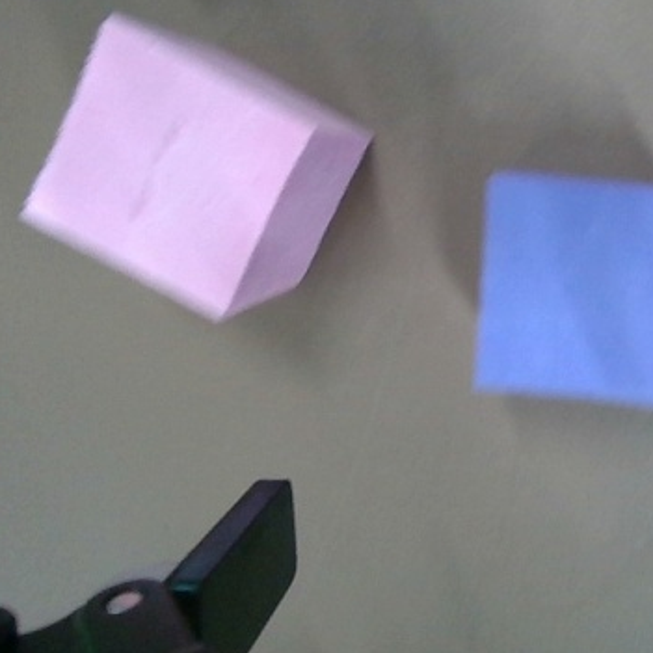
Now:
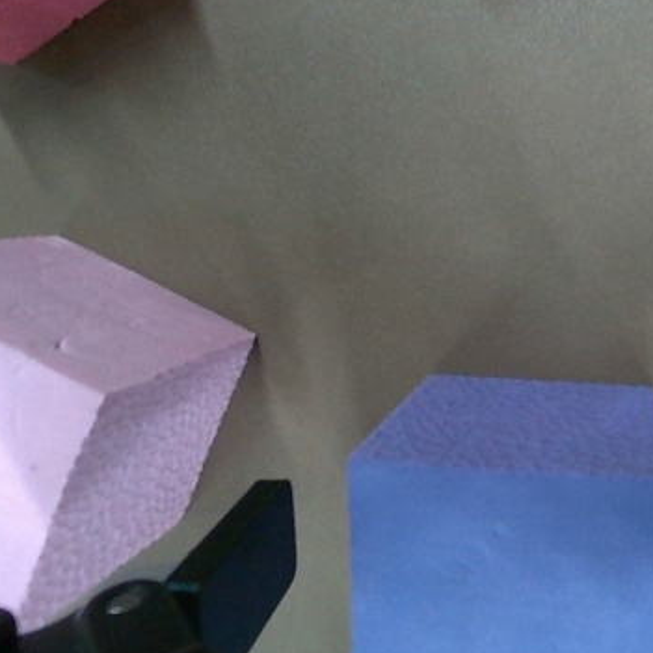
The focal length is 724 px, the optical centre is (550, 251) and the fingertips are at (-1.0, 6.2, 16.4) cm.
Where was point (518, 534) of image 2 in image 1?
[601, 234]
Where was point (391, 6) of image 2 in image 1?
out of view
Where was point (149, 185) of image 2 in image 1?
[293, 13]
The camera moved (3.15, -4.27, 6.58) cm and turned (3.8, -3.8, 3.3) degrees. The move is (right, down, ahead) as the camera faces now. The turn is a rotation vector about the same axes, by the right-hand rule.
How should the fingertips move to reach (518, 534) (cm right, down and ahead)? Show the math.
Same point in image 1: (601, 234)
Lens distortion: small
Corrected for the turn = (601, 234) rotated by (-3.8, 3.8, -3.3) degrees = (650, 278)
Disparity in y = 278 − 534 = -256 px
Pixels from centre = 278 − 251 = 27 px
Depth = (focal length × move down − pixels from centre × move ahead) ÷ disparity = (724 × (-4.27) − 27 × 6.58) ÷ (-256) = (-3091.48 − 177.66) ÷ (-256) = -3269.14 ÷ (-256) = 12.8 cm
Right of the camera = (x − centre x) × depth ÷ focal length = (518 − 550) × 12.8 ÷ 724 = -0.6 cm
Down from the camera = (y − centre y) × depth ÷ focal length = (534 − 251) × 12.8 ÷ 724 = 5.0 cm
From the fingertips = (right, down, depth) − fingertips = (-0.6, 5.0, 12.8) − (-1.0, 6.2, 16.4) = (0.4, -1.2, -3.6) cm
Is that point where the fingertips would close? maybe
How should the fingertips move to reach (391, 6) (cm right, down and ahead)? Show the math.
Same point in image 1: out of view, so can't triangulate
Estimated depth ≈ 18.3 cm
Right of the camera = (x − centre x) × depth ÷ focal length = (391 − 550) × 18.3 ÷ 724 = -4.0 cm
Down from the camera = (y − centre y) × depth ÷ focal length = (6 − 251) × 18.3 ÷ 724 = -6.2 cm
From the fingertips = (right, down, depth) − fingertips = (-4.0, -6.2, 18.3) − (-1.0, 6.2, 16.4) = (-3.0, -12.4, 1.9) cm
Is that point where the fingertips would close? no
